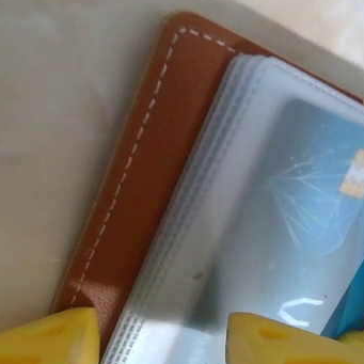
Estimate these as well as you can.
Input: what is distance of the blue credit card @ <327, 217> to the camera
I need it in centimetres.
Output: 9.8 centimetres
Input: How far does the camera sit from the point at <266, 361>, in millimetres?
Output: 69 millimetres
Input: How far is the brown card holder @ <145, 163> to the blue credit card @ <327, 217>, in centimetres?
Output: 4.5 centimetres
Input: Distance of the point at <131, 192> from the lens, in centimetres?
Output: 8.3 centimetres
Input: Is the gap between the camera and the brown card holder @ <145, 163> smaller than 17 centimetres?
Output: yes
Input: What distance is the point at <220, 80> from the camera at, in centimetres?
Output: 8.1 centimetres
